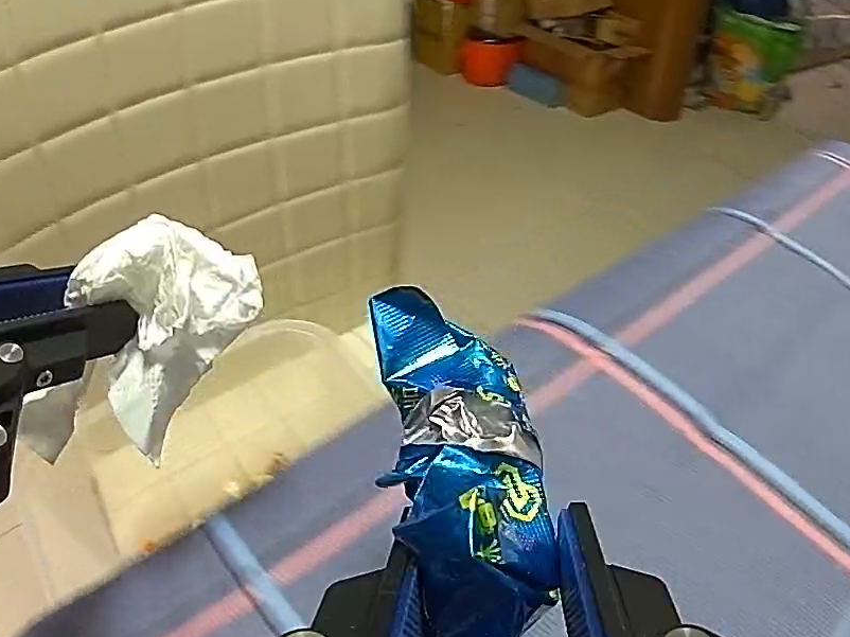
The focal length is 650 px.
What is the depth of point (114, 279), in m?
0.160
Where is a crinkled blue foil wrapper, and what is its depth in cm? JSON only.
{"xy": [479, 535], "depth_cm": 10.4}
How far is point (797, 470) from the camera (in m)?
0.242
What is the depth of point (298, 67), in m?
0.464
